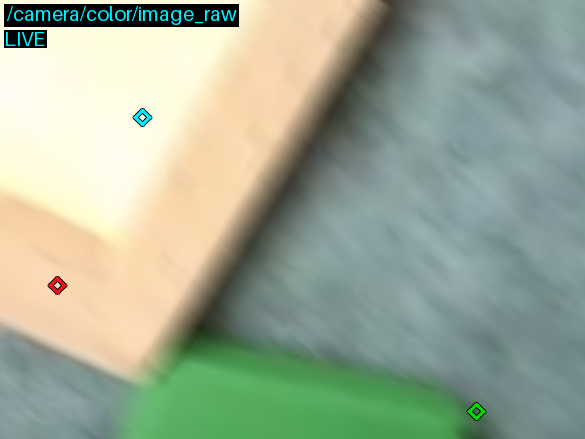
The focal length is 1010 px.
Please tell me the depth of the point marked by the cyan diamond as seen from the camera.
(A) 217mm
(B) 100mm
B
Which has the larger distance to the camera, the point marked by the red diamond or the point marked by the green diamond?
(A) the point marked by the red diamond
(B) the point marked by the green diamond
B
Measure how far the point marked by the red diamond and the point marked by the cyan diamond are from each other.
19mm
